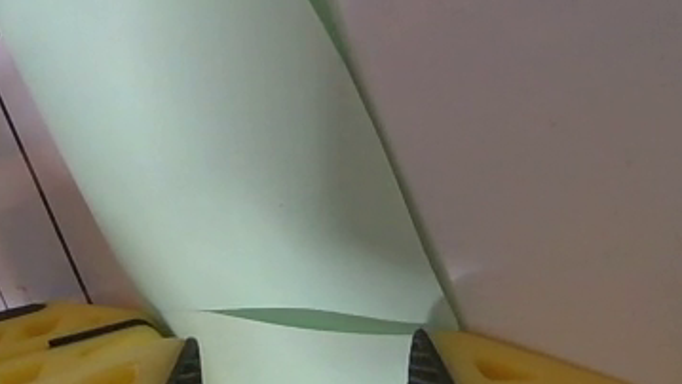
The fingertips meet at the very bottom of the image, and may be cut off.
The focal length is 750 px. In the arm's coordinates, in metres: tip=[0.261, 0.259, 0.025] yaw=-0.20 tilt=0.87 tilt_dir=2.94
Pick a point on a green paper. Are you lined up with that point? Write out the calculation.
Green paper: pixel (187, 76)
Spot straight below the gripper: (380, 323)
Error right in the image ~ -0.041 m
Error up in the image ~ 0.023 m
Image right, in the arm's axes = (cos(yaw), sin(yaw)) = (cos(-0.20), sin(-0.20)) = (0.980, -0.199)
Image up, in the arm's axes = (-sin(yaw), cos(yaw)) = (0.199, 0.980)
Move = error right * image right + error up * image up = -0.041 * (0.980, -0.199) + 0.023 * (0.199, 0.980) = (-0.036, 0.031) m
Target = tip + move = (0.261, 0.259) + (-0.036, 0.031) = (0.225, 0.290) m
Distance to move = sqrt((-0.036)**2 + 0.031**2) = 0.048 m
Lined up (within 0.02 m)? 0.048 >= 0.02, so no
